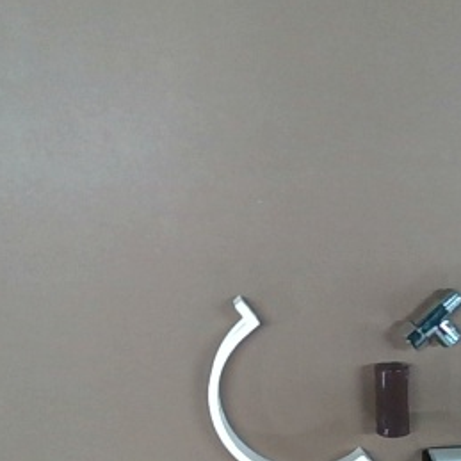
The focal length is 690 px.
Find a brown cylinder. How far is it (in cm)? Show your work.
Pixel: (394, 410)
Edges: (392, 362), (392, 436)
Apparent size = 436 - 362 = 74 px
Physical size ~ 6.5 cm
Depth = focal length * physical size / apparent size = 690 * 6.5 / 74 = 60.6 cm
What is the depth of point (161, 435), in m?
0.626
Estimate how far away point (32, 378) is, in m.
0.617
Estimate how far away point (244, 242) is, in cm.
59.3
